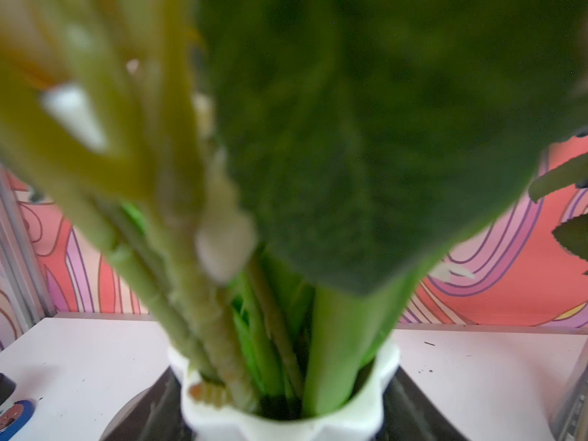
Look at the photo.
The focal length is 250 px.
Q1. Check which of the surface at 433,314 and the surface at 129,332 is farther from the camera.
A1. the surface at 433,314

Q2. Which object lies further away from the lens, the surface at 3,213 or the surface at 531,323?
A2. the surface at 531,323

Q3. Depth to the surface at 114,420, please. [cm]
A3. 27.1 centimeters

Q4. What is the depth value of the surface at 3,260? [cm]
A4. 37.7 centimeters

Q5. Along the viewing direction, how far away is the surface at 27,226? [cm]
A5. 39.3 centimeters

